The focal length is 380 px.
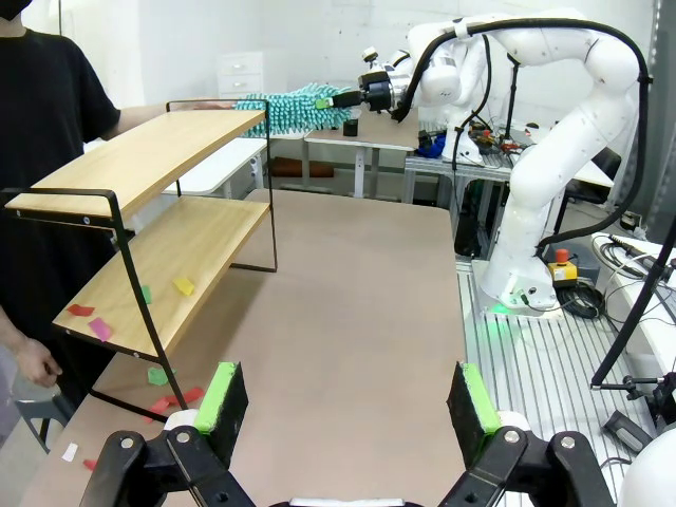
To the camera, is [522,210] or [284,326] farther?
[522,210]

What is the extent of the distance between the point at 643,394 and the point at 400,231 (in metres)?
0.711

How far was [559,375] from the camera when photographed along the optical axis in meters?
0.756

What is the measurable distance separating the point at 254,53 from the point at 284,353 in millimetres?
1822

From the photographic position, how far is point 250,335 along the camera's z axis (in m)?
0.654

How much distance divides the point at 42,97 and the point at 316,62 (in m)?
3.156

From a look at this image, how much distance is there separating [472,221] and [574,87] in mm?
1982

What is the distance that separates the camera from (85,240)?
0.665 m

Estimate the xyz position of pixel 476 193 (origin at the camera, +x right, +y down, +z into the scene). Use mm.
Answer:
(948, -474, 2601)

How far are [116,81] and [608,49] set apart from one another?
2138 millimetres

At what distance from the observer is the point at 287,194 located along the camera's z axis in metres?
1.137

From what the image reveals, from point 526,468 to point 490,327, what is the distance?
862mm

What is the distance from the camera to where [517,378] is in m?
0.756

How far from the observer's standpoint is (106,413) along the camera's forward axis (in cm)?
48.3

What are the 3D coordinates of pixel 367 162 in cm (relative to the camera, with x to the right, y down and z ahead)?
(22.1, -94.0, 359.2)

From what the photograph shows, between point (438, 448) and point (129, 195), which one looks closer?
point (129, 195)

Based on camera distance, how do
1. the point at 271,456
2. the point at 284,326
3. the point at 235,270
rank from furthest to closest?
the point at 235,270, the point at 284,326, the point at 271,456

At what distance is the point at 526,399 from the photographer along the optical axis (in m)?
0.706

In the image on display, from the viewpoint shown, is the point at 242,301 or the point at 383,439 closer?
the point at 383,439

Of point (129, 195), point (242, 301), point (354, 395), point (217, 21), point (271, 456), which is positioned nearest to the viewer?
point (129, 195)

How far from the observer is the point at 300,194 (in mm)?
1140

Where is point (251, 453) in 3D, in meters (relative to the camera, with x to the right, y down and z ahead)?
(-0.125, 0.262, 0.465)

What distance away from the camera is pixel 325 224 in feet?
3.264
